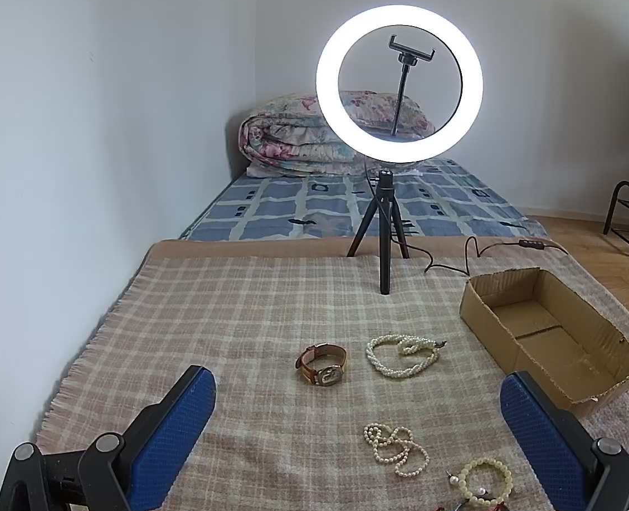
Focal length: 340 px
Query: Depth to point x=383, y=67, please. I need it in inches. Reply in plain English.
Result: Relative to the camera, point x=383, y=67 sits at a depth of 60 inches.
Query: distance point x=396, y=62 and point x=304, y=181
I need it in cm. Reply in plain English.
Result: The distance of point x=396, y=62 from point x=304, y=181 is about 88 centimetres.
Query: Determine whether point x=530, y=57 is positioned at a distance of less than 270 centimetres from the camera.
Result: yes
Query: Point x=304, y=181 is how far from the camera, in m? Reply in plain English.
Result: Seen from the camera, point x=304, y=181 lies at a depth of 1.23 metres.
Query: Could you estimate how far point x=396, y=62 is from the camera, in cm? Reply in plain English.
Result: The distance from the camera to point x=396, y=62 is 151 centimetres.
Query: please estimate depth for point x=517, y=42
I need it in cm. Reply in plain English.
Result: Point x=517, y=42 has a depth from the camera of 136 centimetres.
